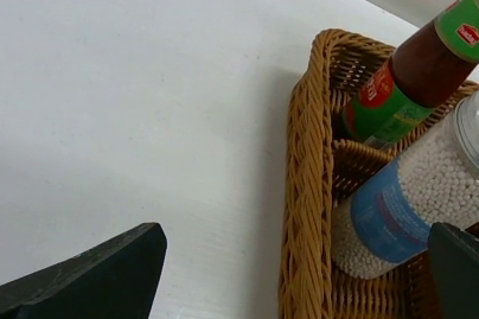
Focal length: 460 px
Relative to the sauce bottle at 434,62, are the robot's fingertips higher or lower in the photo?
lower
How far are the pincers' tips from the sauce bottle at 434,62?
~203mm
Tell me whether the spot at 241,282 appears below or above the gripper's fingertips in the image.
below
